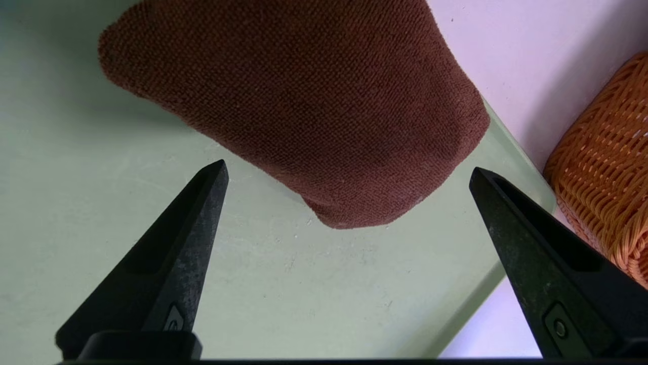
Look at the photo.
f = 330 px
Seen from the camera, point x=176, y=144 lies at a depth of 0.136 m.
For point x=414, y=248 versus point x=208, y=78, closer to the camera is point x=208, y=78.
Point x=191, y=298 lies at roughly 0.086 m from the camera.
Comparing how far point x=377, y=168 and point x=519, y=46 are from the camera, the nearer is point x=377, y=168.
Seen from the camera, point x=383, y=215 lies at a depth of 0.148 m.
As the crow flies, point x=208, y=78 to point x=191, y=298 is 0.059 m.
In the real scene, point x=176, y=144 and point x=383, y=215 are separated by 0.094 m, point to point.
